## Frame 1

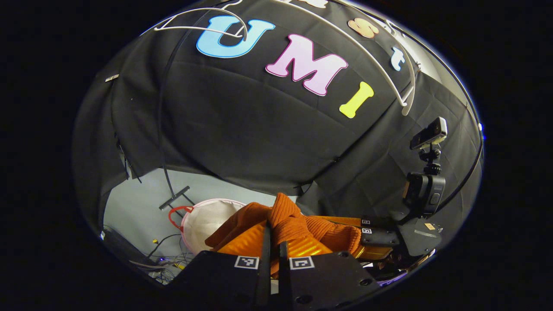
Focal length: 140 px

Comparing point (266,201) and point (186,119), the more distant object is point (266,201).
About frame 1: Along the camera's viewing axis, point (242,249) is seventy-seven millimetres out.
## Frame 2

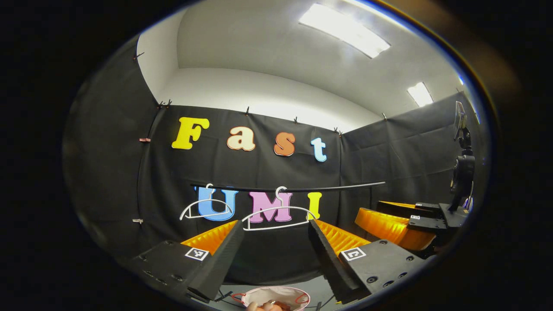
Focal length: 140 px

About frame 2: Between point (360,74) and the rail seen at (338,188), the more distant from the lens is point (360,74).
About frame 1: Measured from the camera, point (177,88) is four hundred seventy millimetres away.
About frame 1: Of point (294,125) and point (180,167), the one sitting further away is point (180,167).
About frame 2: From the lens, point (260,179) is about one thousand fifty-two millimetres away.
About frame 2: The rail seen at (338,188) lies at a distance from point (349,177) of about eight hundred thirty-two millimetres.
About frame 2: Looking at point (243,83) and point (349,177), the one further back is point (243,83).
